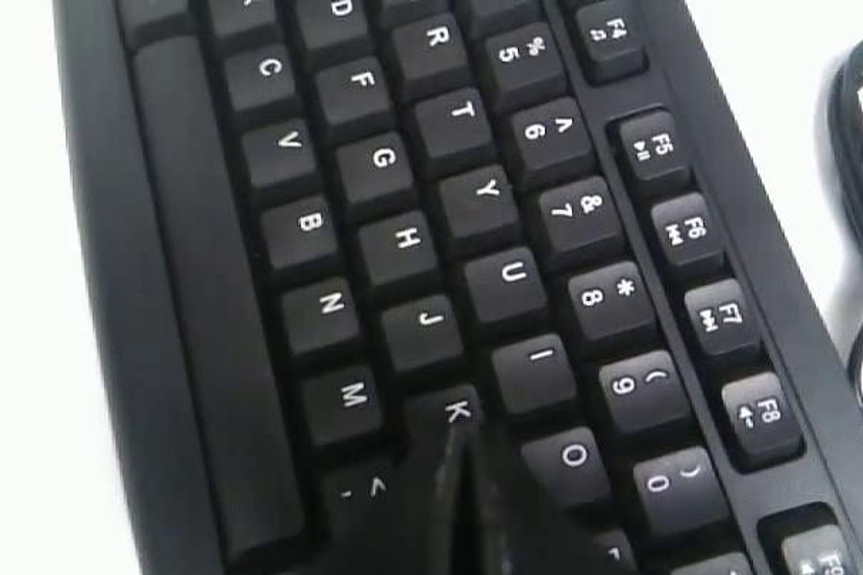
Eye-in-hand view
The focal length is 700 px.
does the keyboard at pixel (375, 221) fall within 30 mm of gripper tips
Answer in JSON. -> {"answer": false}
